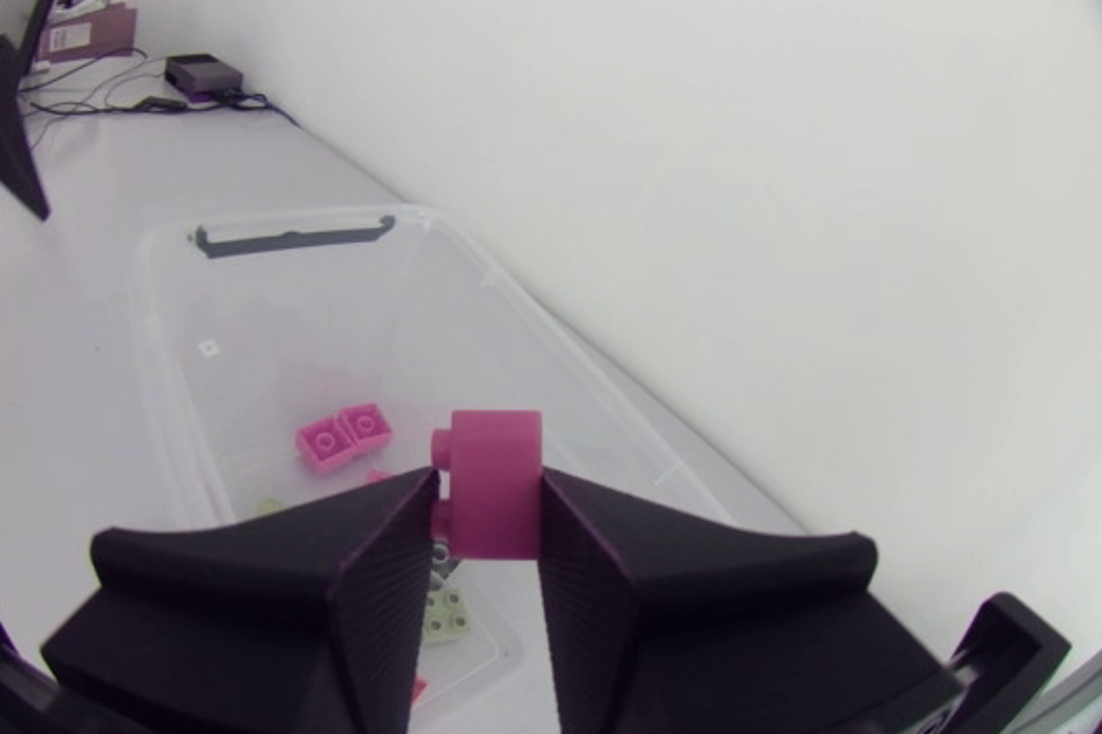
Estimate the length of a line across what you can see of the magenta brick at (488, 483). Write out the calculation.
Real size ≈ 3.3 cm
Edges: (488, 410), (488, 559)
Size in the image = 559 - 410 = 149 px
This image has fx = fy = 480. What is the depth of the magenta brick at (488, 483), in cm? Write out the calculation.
Distance = focal length * real size / size in the image = 480 * 3.3 / 149 = 10.6 cm
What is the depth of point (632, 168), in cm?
47.5
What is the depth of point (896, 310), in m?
0.350
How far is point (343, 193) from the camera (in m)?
0.631
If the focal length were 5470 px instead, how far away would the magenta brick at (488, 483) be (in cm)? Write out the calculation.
Distance = focal length * real size / size in the image = 5470 * 3.3 / 149 = 121.1 cm
